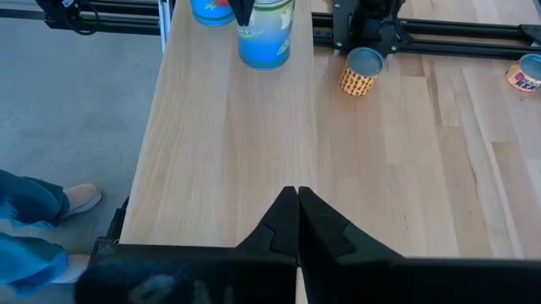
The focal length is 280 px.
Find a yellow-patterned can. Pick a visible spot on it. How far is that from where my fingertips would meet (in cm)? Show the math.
Where the fingertips would meet: pixel (298, 195), depth ≈ 10.9 cm
Yellow-patterned can: pixel (522, 74), depth ≈ 50.4 cm
Forward = object depth - fingertip depth = 50.4 - 10.9 = 39.5 cm
Right of the fingertips ≈ 45.6 cm
Down from the fingertips ≈ -15.6 cm
Distance = sqrt(forward^2 + right^2 + down^2) = sqrt(39.5^2 + 45.6^2 + (-15.6)^2) = 62.3 cm
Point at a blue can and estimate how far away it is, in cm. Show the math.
Position in the image: (265, 36)
Edge pixels: (237, 34), (290, 34)
Apparent span = 290 - 237 = 53 px
Actual span ≈ 5.9 cm
Distance = focal length * actual span / apparent span = 280 * 5.9 / 53 = 31.2 cm
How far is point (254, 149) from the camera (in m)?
0.305
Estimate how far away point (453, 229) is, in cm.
41.7
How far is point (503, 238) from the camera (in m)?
0.412
